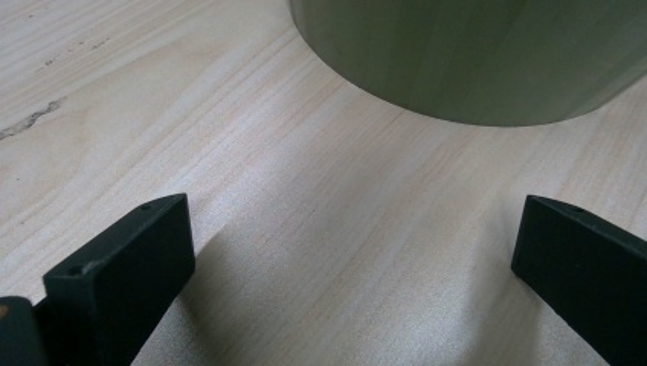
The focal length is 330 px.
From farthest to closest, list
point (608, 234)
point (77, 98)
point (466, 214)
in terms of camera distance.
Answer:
point (77, 98), point (466, 214), point (608, 234)

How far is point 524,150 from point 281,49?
0.101 metres

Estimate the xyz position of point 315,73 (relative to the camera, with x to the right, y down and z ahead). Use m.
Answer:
(-0.003, -0.044, 0.132)

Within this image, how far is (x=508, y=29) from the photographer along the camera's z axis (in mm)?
84

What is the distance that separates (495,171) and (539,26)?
47mm

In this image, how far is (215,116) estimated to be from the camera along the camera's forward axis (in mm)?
122

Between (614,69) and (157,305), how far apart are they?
138 mm

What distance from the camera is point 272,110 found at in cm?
12.3

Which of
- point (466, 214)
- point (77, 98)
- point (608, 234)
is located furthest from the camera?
point (77, 98)

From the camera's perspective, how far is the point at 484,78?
0.100 metres

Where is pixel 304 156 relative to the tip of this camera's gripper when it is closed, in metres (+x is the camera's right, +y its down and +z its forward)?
(-0.016, -0.017, 0.001)

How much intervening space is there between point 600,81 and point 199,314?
0.457ft

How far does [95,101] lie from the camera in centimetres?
12.5

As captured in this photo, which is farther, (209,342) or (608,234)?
(209,342)

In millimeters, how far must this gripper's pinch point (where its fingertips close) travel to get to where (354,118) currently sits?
33

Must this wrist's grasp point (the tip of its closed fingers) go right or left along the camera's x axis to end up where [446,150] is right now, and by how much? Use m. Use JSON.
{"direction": "right", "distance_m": 0.033}

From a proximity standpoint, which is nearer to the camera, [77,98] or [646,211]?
[646,211]

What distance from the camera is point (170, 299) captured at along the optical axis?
7.3 cm

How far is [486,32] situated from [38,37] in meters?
0.175

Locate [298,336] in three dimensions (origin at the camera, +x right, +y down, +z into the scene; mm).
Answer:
(-7, 41, 89)

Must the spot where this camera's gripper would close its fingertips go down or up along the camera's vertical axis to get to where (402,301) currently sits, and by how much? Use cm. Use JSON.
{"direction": "down", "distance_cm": 2.6}

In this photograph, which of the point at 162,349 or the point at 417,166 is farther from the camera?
the point at 417,166

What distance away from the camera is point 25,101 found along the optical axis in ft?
0.411

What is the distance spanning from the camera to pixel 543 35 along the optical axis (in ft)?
0.276

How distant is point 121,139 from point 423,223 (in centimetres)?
10.8

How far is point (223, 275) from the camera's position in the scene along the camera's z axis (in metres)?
0.096

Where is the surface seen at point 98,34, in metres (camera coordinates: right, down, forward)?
(-0.097, -0.064, 0.142)
